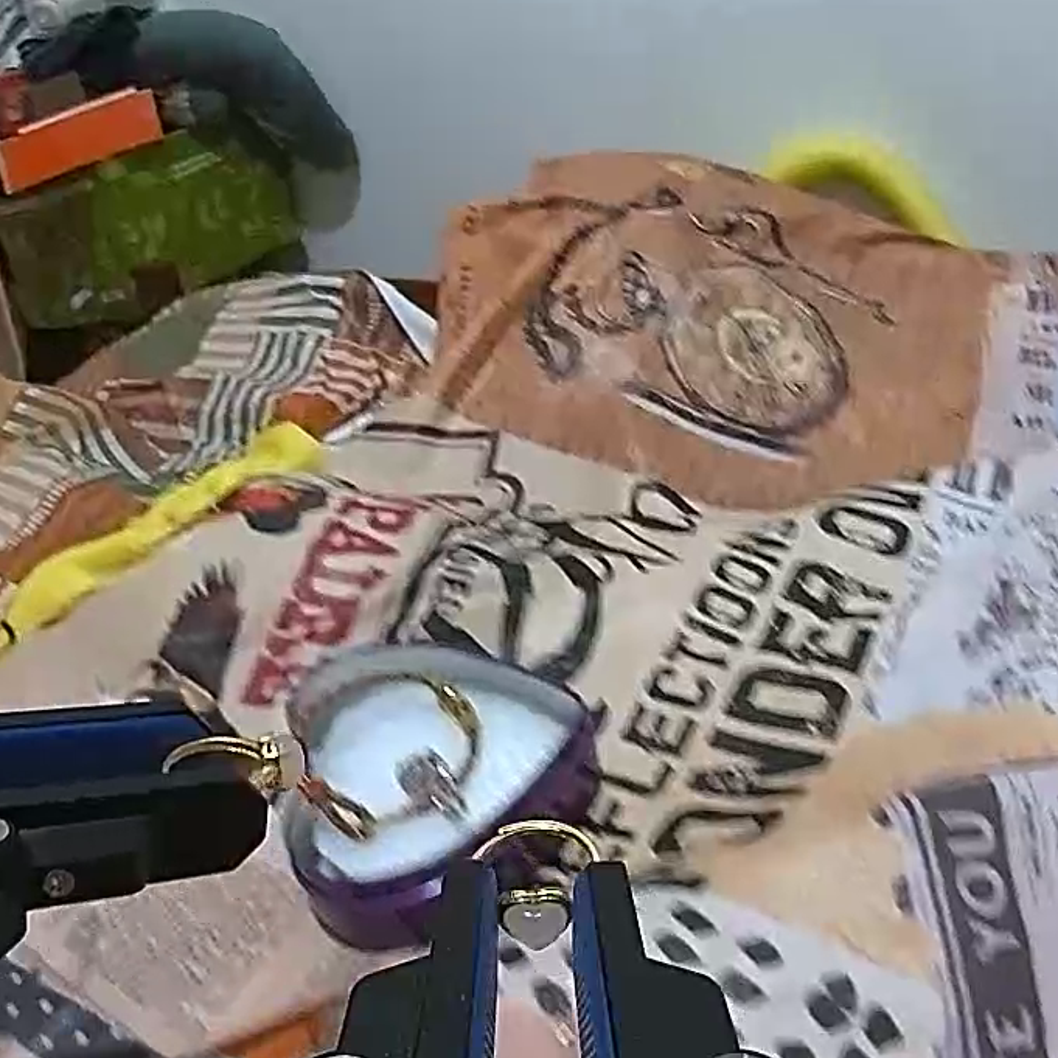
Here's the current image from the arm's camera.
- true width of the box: 99 mm
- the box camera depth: 265 mm
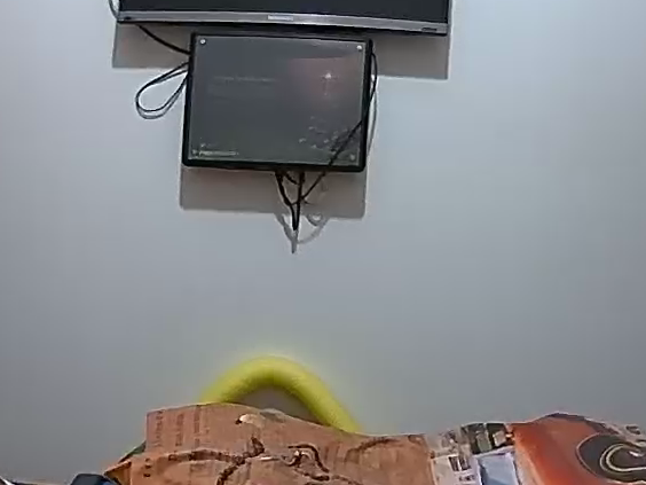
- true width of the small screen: 407 mm
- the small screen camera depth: 1432 mm
